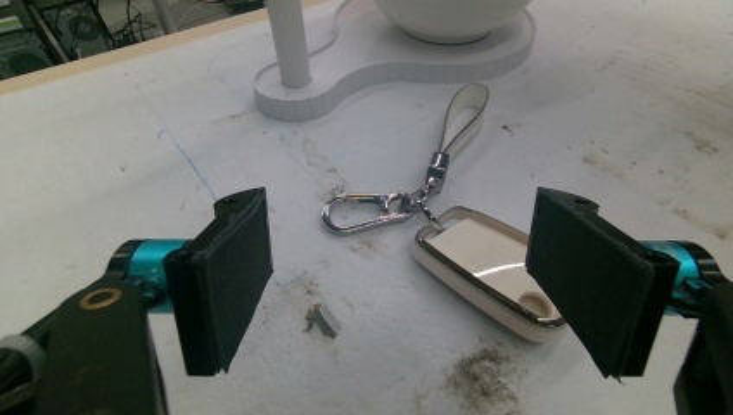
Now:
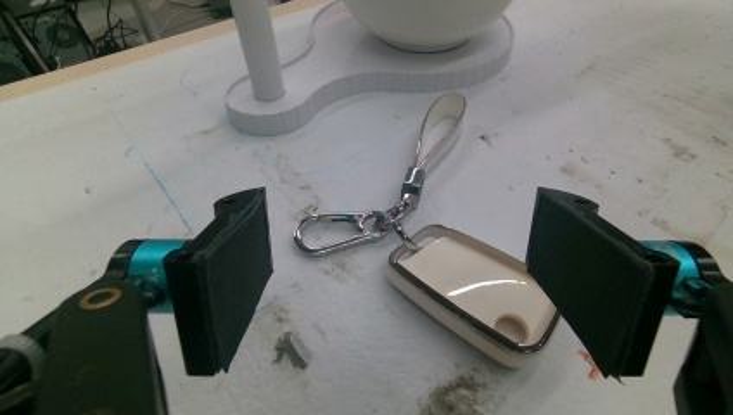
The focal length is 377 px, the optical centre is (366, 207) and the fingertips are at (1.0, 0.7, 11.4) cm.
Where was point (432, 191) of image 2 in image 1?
[456, 176]
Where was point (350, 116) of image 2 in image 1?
[374, 104]
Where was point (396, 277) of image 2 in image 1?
[423, 255]
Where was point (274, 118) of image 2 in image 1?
[301, 104]
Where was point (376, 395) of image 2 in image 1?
[403, 364]
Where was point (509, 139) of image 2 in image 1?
[530, 129]
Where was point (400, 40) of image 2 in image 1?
[423, 32]
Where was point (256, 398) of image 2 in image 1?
[289, 363]
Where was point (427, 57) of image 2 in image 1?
[450, 49]
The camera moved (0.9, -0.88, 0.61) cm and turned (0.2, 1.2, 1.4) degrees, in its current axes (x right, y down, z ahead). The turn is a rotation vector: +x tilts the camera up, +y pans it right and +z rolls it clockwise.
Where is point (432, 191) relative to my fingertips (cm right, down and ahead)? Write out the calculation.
Match in image 1: (456, 176)
Lens distortion: small
Corrected for the turn = (456, 176) rotated by (-0.2, -1.2, -1.4) degrees = (447, 175)
Shift in y = 175 − 191 = -16 px
Pixels from centre = 175 − 207 = -32 px
Depth = (focal length × move down − pixels from centre × move ahead) / shift = (377 × (-0.88) − (-32) × 0.61) / (-16) = (-331.76 − (-19.52)) / (-16) = -312.24 / (-16) = 19.5 cm
Right of the camera = (x − centre x) × depth / focal length = (432 − 366) × 19.5 / 377 = 3.4 cm
Down from the camera = (y − centre y) × depth / focal length = (191 − 207) × 19.5 / 377 = -0.8 cm
From the fingertips = (right, down, depth) − fingertips = (3.4, -0.8, 19.5) − (1.0, 0.7, 11.4) = (2.4, -1.5, 8.1) cm
Between the fingers? no
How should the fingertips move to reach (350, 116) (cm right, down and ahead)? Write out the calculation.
Match in image 1: (374, 104)
Lens distortion: small
Corrected for the turn = (374, 104) rotated by (-0.2, -1.2, -1.4) degrees = (364, 105)
Shift in x = 364 − 350 = 14 px
Pixels from centre = 364 − 366 = -2 px
Depth = (focal length × move right − pixels from centre × move ahead) / shift = (377 × 0.9 − (-2) × 0.61) / 14 = (339.3 − (-1.22)) / 14 = 340.52 / 14 = 24.3 cm
Right of the camera = (x − centre x) × depth / focal length = (350 − 366) × 24.3 / 377 = -1.0 cm
Down from the camera = (y − centre y) × depth / focal length = (116 − 207) × 24.3 / 377 = -5.9 cm
From the fingertips = (right, down, depth) − fingertips = (-1.0, -5.9, 24.3) − (1.0, 0.7, 11.4) = (-2.0, -6.6, 12.9) cm
Between the fingers? no
